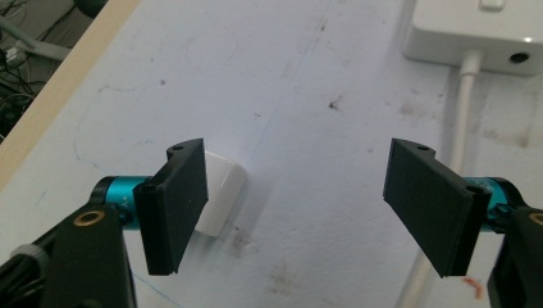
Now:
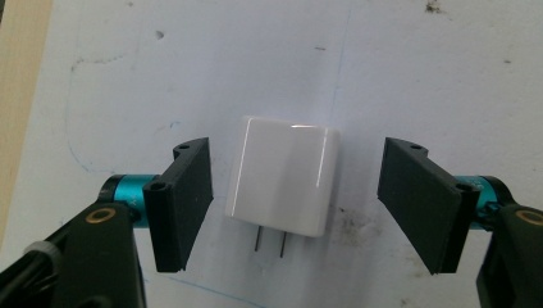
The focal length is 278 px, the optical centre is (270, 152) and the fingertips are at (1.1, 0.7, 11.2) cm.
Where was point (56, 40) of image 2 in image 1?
[98, 70]
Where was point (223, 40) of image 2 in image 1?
[200, 95]
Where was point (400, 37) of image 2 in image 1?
[308, 119]
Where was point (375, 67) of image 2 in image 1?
[288, 135]
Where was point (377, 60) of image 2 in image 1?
[290, 131]
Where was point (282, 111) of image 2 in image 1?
[220, 149]
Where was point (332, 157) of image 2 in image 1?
[237, 185]
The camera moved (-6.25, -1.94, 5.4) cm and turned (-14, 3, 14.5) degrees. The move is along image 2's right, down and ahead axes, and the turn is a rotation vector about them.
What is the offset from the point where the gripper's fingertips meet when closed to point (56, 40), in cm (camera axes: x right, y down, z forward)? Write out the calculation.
Match in image 1: (98, 70)
Lens distortion: small, but the shift is too small to rely on once the turn is undone
Depth by eye ≈ 19.3 cm
Right of the camera ≈ -15.0 cm
Down from the camera ≈ -7.9 cm
Offset = (right, down, depth) − fingertips = (-15.0, -7.9, 19.3) − (1.1, 0.7, 11.2) = (-16.1, -8.6, 8.1) cm
Would the fingertips close on that exact spot? no
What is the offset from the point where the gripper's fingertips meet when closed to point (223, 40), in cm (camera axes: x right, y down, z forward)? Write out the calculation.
Match in image 1: (200, 95)
Lens distortion: small
Without the rotation = (200, 95) rotated by (14, -3, -14.5) degrees = (156, 42)
Disparity in x = 156 − 223 = -67 px
Pixels from centre = 156 − 270 = -114 px
Depth = (focal length × move right − pixels from centre × move ahead) / disparity = (278 × (-6.25) − (-114) × 5.4) / (-67) = (-1737.5 − (-615.6)) / (-67) = -1121.9 / (-67) = 16.7 cm
Right of the camera = (x − centre x) × depth / focal length = (223 − 270) × 16.7 / 278 = -2.8 cm
Down from the camera = (y − centre y) × depth / focal length = (40 − 152) × 16.7 / 278 = -6.7 cm
Offset = (right, down, depth) − fingertips = (-2.8, -6.7, 16.7) − (1.1, 0.7, 11.2) = (-3.9, -7.4, 5.5) cm
Would the fingertips close on that exact spot? no
